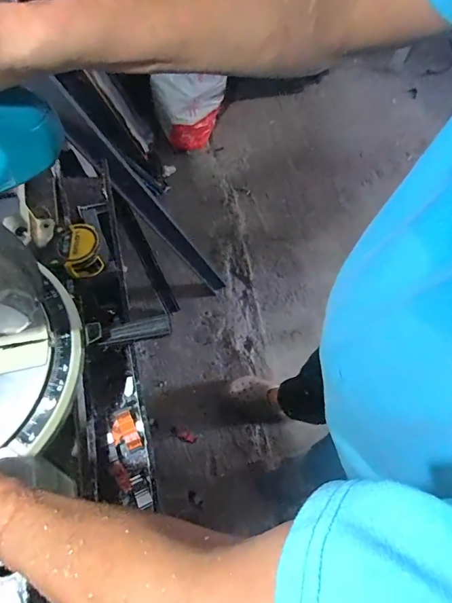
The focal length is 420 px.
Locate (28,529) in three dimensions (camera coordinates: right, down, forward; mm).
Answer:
(-135, 156, 284)

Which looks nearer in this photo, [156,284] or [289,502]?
[289,502]

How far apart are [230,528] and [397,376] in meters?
1.053

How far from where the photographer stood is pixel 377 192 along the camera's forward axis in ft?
5.950

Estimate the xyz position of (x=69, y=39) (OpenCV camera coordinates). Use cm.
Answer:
(-10.1, -16.9, 26.8)

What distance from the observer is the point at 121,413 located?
571 mm

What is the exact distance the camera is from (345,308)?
0.426 m

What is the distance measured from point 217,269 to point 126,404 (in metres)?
1.027

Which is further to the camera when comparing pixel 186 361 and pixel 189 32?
pixel 186 361

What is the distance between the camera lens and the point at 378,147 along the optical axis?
73.67 inches

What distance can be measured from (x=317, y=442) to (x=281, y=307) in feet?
1.603

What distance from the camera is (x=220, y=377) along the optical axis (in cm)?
139.8

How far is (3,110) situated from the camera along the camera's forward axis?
0.290 meters

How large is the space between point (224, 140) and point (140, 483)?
162.4 cm

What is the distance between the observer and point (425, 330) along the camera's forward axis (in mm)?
281

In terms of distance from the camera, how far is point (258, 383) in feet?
4.540

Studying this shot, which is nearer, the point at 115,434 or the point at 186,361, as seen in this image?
the point at 115,434

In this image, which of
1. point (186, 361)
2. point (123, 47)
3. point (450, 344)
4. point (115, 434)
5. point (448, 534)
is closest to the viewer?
point (448, 534)

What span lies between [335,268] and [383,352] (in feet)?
4.469

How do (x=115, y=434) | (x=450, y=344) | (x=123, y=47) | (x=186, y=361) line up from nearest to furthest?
(x=450, y=344) → (x=123, y=47) → (x=115, y=434) → (x=186, y=361)

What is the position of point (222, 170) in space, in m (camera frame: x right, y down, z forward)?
(-0.016, -0.570, 1.811)

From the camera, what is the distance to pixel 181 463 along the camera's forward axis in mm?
1275

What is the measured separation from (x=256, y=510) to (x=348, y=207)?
1.271 m
